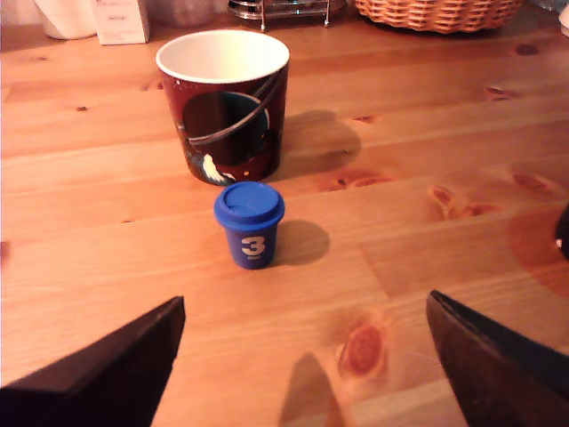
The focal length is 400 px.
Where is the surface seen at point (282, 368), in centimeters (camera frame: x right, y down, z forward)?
(-0.1, 7.0, 18.4)

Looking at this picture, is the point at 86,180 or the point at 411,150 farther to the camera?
the point at 411,150

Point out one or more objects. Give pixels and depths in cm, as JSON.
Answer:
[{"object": "small dark blue capsule", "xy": [249, 224], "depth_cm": 19.7}, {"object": "dark patterned mug", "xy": [224, 102], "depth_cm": 23.3}, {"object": "table", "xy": [427, 133], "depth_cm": 33.8}]

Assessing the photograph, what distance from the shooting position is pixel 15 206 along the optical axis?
0.263m

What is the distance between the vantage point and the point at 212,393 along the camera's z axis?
0.574ft

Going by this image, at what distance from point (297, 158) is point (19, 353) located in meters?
0.209

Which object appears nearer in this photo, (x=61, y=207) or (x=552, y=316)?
(x=552, y=316)

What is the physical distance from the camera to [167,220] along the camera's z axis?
0.838 ft

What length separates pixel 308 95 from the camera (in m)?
0.387

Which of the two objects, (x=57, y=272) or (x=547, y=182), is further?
(x=547, y=182)

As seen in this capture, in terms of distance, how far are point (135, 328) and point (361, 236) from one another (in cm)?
16.6

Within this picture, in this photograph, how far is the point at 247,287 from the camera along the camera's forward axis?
0.217 m

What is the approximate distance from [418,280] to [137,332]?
162mm

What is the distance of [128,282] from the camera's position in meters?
0.219

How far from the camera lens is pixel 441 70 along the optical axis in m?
0.433

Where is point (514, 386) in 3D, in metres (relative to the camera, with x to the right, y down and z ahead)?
(0.050, 0.037, 0.087)

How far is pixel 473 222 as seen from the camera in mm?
258

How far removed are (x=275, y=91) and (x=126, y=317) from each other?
151 millimetres
